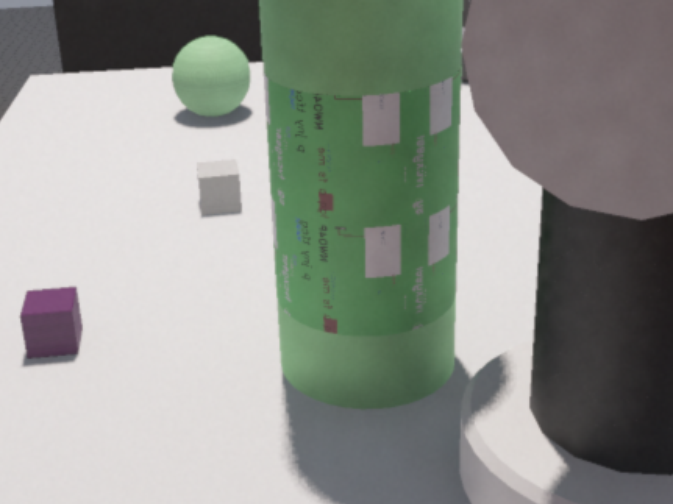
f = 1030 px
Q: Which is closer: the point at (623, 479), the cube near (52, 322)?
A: the point at (623, 479)
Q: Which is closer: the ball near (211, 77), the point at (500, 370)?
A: the point at (500, 370)
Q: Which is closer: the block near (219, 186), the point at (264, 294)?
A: the point at (264, 294)
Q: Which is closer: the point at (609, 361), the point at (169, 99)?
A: the point at (609, 361)
